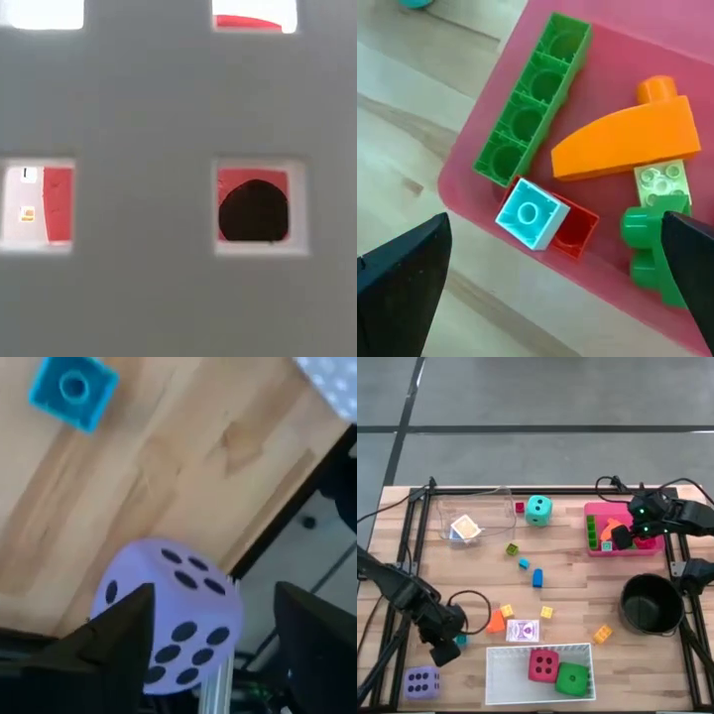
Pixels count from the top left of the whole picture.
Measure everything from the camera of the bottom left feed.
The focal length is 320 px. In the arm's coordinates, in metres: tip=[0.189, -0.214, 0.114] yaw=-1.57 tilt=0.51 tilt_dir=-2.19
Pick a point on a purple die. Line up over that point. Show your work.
Purple die: at (171, 616)
Where the gripper would land: (122, 462)
Error right in the image ≈ 0.000 m
Error up in the image ≈ -0.062 m
Image right, in the arm's axes = (cos(yaw), sin(yaw)) = (cos(-1.57), sin(-1.57)) = (0.001, -1.000)
Image up, in the arm's axes = (-sin(yaw), cos(yaw)) = (1.000, 0.001)
Move = error right × image right + error up × image up = 0.000 × (0.001, -1.000) + (-0.062) × (1.000, 0.001) = (-0.062, 0.000) m
New position = tip + move = (0.189, -0.214) + (-0.062, 0.000) = (0.127, -0.214) m
Distance to move = √((-0.062)² + 0.000²) = 0.062 m
Already lined up (within 0.02 m)? 0.062 ≥ 0.02, so no
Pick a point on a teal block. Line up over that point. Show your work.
Teal block: at (73, 388)
Where the gripper would land: (122, 462)
Error right in the image ≈ -0.022 m
Error up in the image ≈ 0.048 m
Image right, in the arm's axes = (cos(yaw), sin(yaw)) = (cos(-1.57), sin(-1.57)) = (0.001, -1.000)
Image up, in the arm's axes = (-sin(yaw), cos(yaw)) = (1.000, 0.001)
Move = error right × image right + error up × image up = -0.022 × (0.001, -1.000) + 0.048 × (1.000, 0.001) = (0.048, 0.022) m
New position = tip + move = (0.189, -0.214) + (0.048, 0.022) = (0.237, -0.192) m
Distance to move = √(0.048² + 0.022²) = 0.053 m
Already lined up (within 0.02 m)? 0.053 ≥ 0.02, so no
